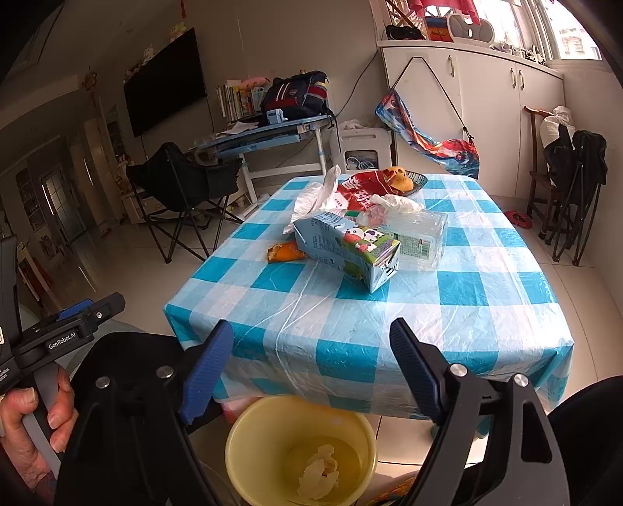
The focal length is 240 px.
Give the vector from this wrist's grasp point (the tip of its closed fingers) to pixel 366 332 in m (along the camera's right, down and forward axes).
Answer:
(0.049, 0.028, 0.075)

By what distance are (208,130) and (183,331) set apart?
1.986 metres

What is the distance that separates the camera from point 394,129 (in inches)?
42.49

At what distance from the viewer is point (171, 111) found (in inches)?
62.50

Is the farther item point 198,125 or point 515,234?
point 198,125

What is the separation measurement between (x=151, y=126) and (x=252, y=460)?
270.9 centimetres

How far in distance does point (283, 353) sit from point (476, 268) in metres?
0.238

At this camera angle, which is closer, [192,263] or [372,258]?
[372,258]

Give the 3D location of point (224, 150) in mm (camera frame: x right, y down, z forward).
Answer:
(-532, -683, 1295)

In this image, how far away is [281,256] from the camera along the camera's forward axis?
1.036 feet

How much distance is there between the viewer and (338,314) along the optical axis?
0.229m

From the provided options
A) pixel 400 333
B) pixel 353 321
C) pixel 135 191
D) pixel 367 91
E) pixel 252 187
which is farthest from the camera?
pixel 252 187

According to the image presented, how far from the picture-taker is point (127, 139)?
6.568 ft

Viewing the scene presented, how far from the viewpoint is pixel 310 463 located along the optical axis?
373mm

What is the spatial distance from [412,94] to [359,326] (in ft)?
4.242

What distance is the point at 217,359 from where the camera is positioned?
0.091 m

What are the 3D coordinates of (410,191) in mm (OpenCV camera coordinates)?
(193, -136, 426)

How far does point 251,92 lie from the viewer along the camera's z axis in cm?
131.3

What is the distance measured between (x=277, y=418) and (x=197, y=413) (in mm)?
364

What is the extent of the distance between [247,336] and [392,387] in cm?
15.3

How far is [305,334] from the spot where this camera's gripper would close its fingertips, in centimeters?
9.2

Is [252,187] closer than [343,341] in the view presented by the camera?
No

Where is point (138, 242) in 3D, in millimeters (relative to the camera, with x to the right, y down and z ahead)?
(-1620, -178, 1815)

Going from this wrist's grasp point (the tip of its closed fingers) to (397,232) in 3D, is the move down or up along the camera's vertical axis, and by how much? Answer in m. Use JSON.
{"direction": "up", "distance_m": 0.070}

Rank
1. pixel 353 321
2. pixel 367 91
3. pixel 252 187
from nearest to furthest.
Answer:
pixel 353 321 < pixel 367 91 < pixel 252 187

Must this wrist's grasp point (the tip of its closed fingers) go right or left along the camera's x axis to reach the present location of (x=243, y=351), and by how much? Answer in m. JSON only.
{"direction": "left", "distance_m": 0.075}

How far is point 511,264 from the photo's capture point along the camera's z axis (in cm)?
22.3
